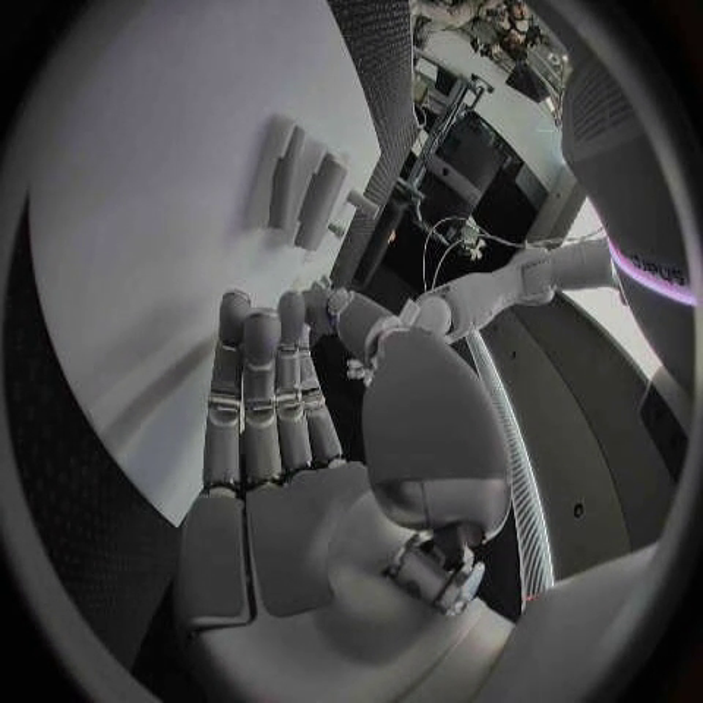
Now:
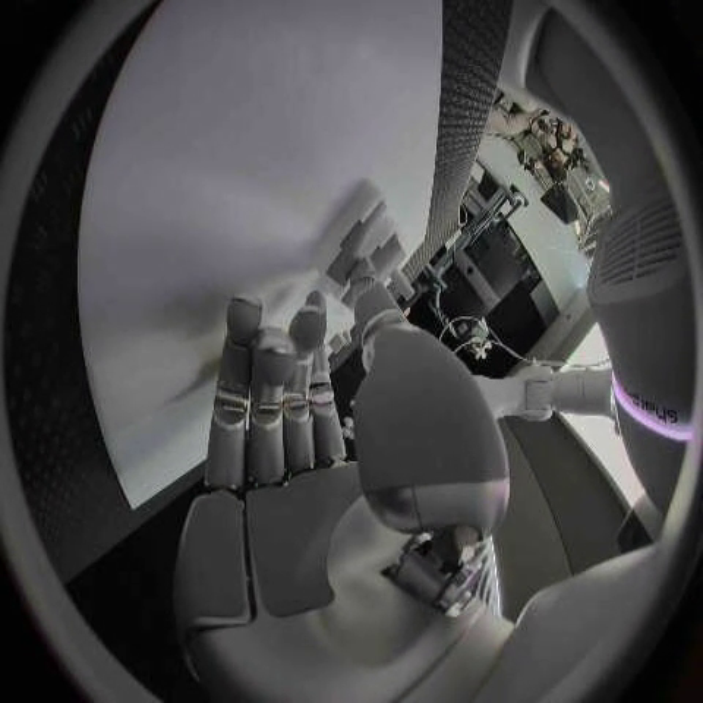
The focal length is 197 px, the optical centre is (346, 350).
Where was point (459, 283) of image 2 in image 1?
[436, 187]
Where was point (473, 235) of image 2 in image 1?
[441, 134]
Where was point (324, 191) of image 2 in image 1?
[231, 149]
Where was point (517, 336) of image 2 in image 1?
[508, 225]
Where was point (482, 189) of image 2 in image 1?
[440, 86]
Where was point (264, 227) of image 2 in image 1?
[184, 214]
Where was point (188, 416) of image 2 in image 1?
[190, 417]
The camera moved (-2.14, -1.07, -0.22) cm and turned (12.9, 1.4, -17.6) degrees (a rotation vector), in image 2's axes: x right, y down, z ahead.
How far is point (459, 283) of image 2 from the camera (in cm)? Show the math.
Same point in image 1: (436, 187)
Lens distortion: too large to triangulate
Depth ≈ 103.1 cm
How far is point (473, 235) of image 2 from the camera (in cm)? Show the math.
Same point in image 1: (441, 134)
Lens distortion: too large to triangulate
Depth ≈ 89.3 cm
